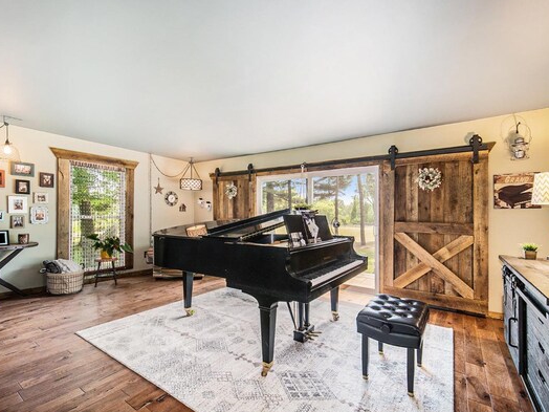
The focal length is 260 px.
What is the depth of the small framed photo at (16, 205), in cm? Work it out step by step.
Edges: (7, 205), (28, 205)
Physical size: about 34.5 cm
Size in the image = 28 - 7 = 21 px
Distance from the camera = focal length * physical size / size in the image = 260 * 34.5 / 21 = 427.1 cm
